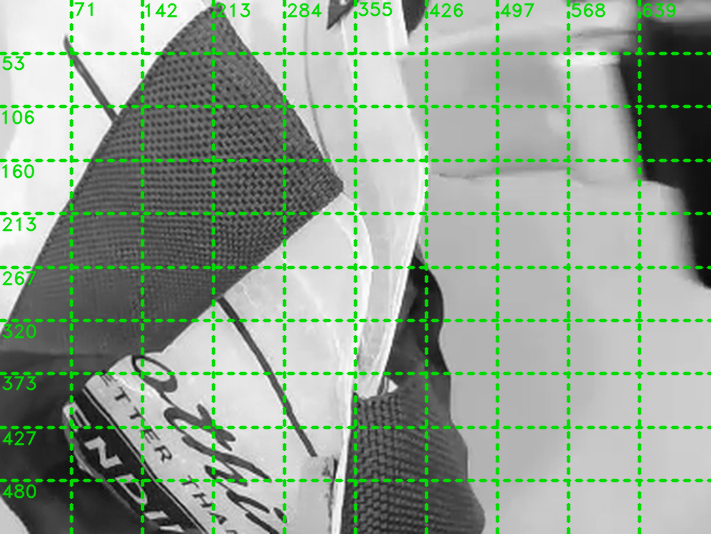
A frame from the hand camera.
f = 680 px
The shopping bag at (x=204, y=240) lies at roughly 5.2 in from the camera.
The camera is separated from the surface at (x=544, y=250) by 18.0 in.
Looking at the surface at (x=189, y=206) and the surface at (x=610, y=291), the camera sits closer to the surface at (x=189, y=206).
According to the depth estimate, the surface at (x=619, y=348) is 18.2 in from the camera.
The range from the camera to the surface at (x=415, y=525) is 4.8 in.
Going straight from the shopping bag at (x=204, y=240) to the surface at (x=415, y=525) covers 2.7 in.
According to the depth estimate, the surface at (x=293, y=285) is 5.4 in from the camera.
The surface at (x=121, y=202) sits 5.2 in from the camera.
